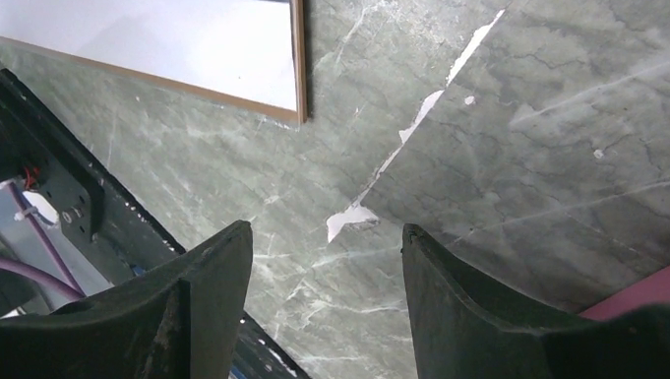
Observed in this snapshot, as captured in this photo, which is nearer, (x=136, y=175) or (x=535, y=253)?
(x=535, y=253)

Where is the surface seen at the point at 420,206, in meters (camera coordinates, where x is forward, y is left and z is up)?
(0.149, -0.030, -0.006)

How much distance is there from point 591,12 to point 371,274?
12.2 cm

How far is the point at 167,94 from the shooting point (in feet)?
0.666

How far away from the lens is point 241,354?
0.958 feet

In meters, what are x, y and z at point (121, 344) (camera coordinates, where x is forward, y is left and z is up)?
(0.062, 0.031, -0.022)

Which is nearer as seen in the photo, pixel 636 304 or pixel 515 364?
pixel 515 364

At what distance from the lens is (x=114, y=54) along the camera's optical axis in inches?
8.22

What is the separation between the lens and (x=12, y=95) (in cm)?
30.7

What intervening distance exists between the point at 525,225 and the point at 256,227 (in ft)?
0.422

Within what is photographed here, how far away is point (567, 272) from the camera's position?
130 millimetres

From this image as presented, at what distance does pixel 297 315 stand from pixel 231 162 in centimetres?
9.0

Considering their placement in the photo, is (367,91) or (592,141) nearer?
(592,141)

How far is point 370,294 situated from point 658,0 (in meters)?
0.142

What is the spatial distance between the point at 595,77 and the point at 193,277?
105 mm

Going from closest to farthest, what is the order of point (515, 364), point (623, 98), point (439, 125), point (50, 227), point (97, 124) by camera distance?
point (515, 364) → point (623, 98) → point (439, 125) → point (97, 124) → point (50, 227)

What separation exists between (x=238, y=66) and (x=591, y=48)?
119mm

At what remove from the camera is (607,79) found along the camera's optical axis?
0.328ft

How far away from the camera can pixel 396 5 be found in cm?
12.1

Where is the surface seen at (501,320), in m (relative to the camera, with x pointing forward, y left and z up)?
(0.066, -0.026, -0.020)

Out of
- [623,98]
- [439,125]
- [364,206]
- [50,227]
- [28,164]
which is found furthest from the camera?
[50,227]

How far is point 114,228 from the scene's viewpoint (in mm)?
311

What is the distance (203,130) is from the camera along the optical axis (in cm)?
20.0
